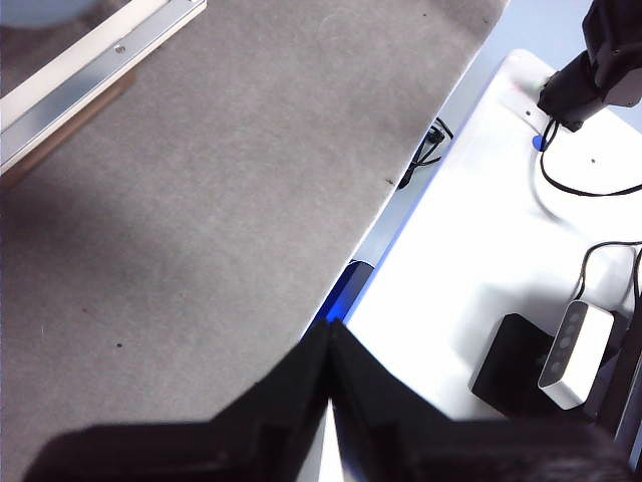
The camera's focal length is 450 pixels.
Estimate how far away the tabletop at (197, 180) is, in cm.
38.1
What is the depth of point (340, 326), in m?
0.123
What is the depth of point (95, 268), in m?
0.348
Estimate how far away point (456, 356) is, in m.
0.408
